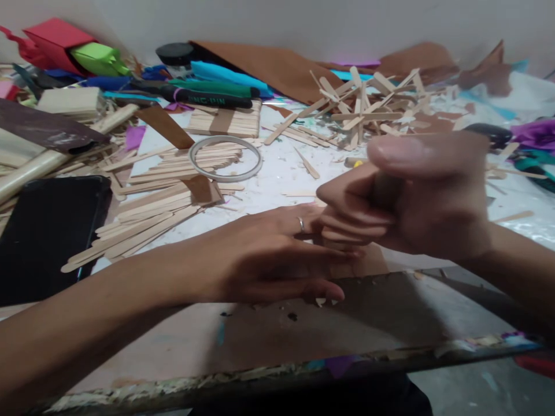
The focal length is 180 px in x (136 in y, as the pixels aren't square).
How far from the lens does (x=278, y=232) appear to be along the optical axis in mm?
141

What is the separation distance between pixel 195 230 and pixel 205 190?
58mm

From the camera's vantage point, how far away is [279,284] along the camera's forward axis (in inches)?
5.16

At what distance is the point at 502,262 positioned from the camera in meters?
0.085

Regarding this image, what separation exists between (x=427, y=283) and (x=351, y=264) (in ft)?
0.283

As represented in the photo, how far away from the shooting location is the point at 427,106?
26.4 centimetres

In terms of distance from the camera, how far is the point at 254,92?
0.933ft

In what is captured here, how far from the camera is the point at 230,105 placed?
274mm

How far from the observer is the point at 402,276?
167 millimetres

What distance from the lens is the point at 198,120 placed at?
27.3cm

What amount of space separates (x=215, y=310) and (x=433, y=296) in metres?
0.205

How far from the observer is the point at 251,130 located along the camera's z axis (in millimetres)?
265

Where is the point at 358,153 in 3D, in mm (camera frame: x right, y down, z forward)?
(118, -105, 255)

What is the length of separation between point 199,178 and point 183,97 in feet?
0.592

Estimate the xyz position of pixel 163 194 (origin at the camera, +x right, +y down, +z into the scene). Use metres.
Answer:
(-0.122, -0.020, 0.222)

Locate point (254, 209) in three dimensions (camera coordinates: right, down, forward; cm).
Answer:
(-2.4, 0.3, 21.7)

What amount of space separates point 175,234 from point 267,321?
142 mm
